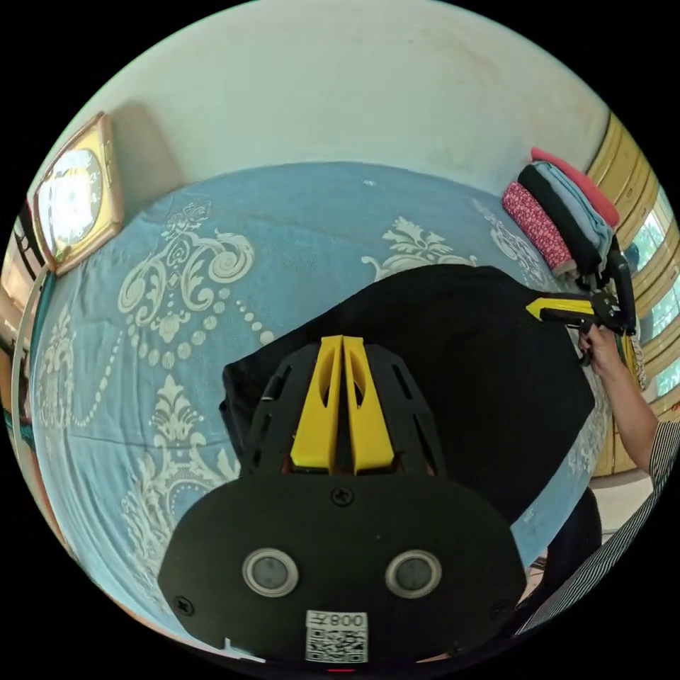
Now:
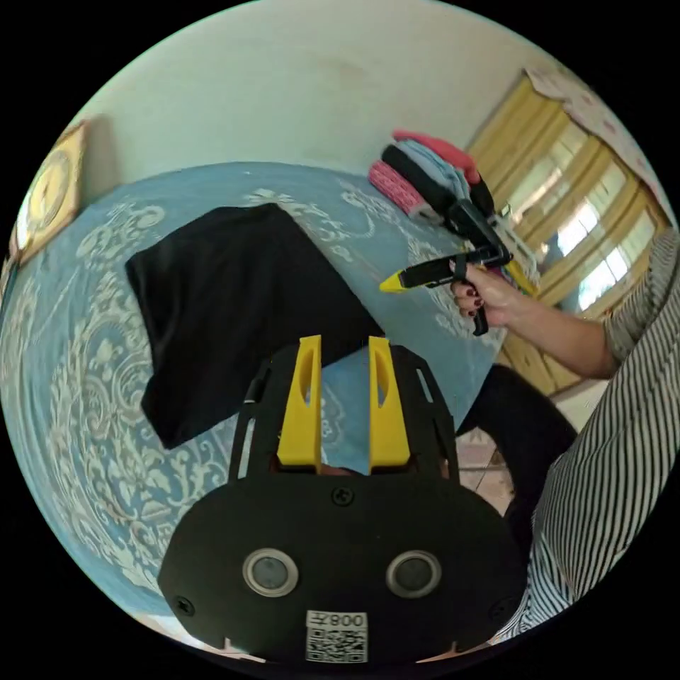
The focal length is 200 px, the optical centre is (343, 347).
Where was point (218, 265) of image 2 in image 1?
hidden
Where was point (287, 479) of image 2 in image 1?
on the gripper
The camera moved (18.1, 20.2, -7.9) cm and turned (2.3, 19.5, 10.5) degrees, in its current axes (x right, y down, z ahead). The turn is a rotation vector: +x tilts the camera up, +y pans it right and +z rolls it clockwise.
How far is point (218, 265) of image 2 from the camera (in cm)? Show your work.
Same point in image 1: hidden, so can't triangulate
Depth ≈ 24.7 cm
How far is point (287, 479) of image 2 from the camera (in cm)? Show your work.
Same point in image 1: it moves with the camera, so can't triangulate
Depth ≈ 5.0 cm
